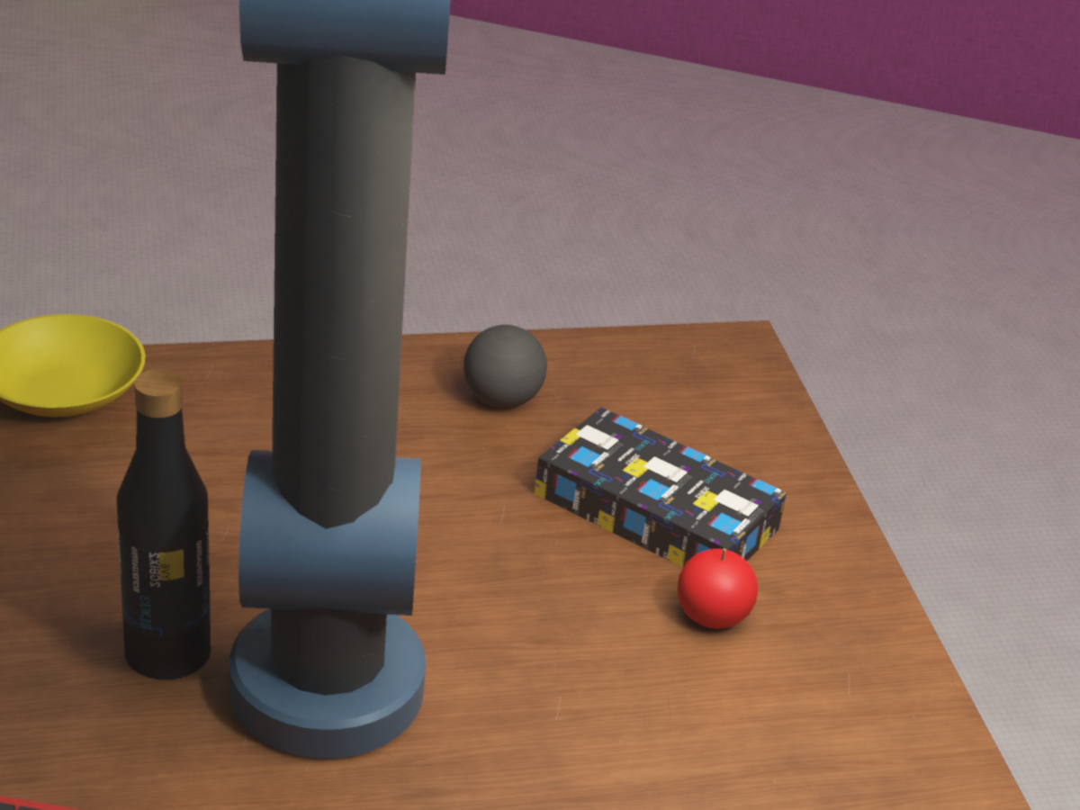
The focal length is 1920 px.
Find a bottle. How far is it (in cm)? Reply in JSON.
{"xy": [163, 539], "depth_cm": 126.0}
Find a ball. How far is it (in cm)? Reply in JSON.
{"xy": [505, 366], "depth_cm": 158.6}
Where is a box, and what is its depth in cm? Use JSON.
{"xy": [657, 490], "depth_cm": 149.3}
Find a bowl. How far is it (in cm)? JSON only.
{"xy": [67, 364], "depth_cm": 162.4}
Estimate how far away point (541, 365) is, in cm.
160.3
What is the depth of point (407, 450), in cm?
157.2
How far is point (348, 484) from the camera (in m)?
1.189
